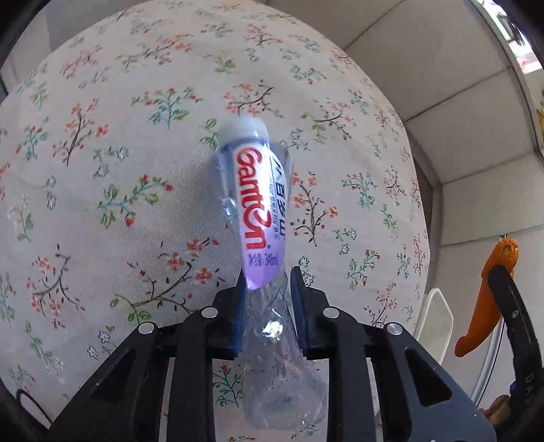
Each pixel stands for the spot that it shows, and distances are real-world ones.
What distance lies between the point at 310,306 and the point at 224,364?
8.6 cm

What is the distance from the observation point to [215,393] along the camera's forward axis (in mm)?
109

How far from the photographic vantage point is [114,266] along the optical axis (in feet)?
0.331

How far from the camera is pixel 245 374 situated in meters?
0.121

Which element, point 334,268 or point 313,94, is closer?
point 334,268

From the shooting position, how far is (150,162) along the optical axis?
121mm

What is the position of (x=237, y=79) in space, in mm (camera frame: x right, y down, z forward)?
(-32, -133, 161)

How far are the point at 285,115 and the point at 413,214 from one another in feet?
0.742

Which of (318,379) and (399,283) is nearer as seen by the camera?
(318,379)

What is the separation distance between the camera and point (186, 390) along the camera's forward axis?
0.134 ft

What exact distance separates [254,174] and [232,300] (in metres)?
0.055

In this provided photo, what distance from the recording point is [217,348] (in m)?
0.064

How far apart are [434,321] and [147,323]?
533 mm

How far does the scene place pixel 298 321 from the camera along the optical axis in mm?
80

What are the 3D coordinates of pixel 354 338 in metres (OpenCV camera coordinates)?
(0.030, 0.042, 0.063)

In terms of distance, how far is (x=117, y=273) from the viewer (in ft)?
0.331

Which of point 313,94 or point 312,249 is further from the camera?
point 313,94
